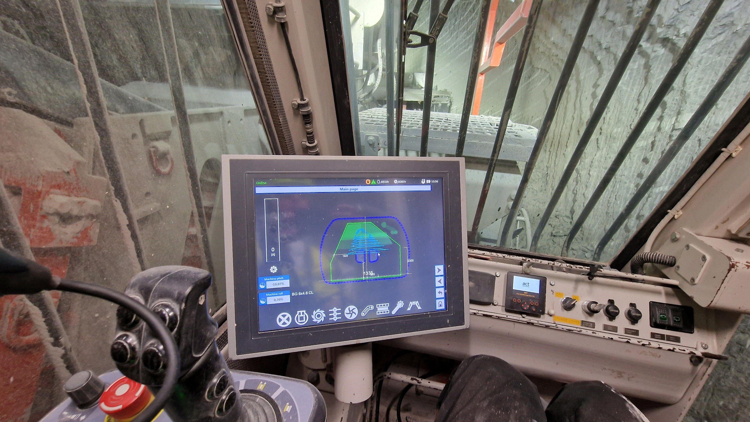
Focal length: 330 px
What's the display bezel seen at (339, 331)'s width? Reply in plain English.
Best guess: 391 millimetres.
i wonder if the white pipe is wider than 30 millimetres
Yes.
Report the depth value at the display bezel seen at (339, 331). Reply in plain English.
About 551 millimetres from the camera.
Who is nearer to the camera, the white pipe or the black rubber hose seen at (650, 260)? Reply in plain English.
The white pipe, by the look of it.
